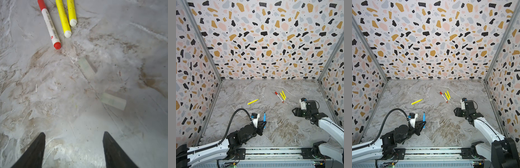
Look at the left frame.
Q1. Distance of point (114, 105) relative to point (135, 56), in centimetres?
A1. approx 8.1 cm

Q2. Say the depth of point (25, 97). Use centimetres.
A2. Approximately 21.3 cm.

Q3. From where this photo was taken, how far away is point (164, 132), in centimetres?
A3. It's about 13.9 cm away.

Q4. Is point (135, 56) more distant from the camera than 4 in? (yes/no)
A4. yes

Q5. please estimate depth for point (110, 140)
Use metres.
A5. Roughly 0.082 m.

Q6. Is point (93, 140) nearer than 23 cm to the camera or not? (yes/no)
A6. yes

